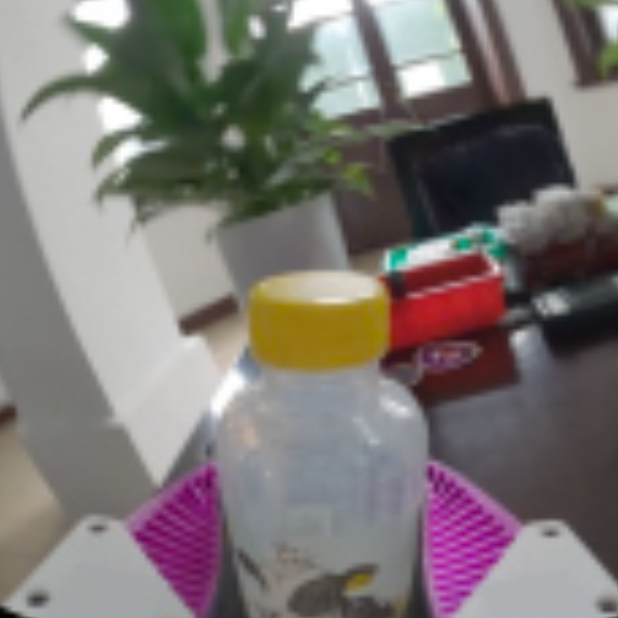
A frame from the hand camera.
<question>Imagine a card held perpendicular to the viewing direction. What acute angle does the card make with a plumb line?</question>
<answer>17 degrees</answer>
